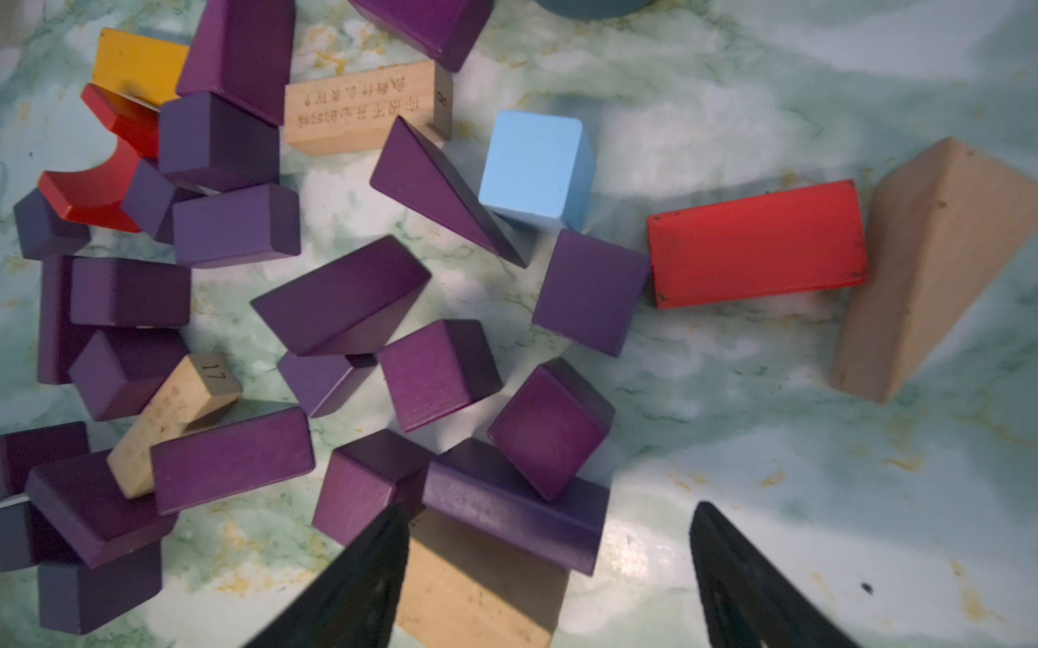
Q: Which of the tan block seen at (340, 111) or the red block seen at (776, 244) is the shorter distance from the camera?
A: The red block
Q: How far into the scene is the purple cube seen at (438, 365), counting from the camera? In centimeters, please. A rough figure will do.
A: 13 cm
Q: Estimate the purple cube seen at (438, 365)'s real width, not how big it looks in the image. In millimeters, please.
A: 39 mm
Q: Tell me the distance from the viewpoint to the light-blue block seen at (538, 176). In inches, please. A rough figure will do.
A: 5 in
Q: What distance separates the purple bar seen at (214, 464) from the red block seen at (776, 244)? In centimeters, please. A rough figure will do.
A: 24 cm
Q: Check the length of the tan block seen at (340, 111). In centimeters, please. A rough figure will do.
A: 8 cm
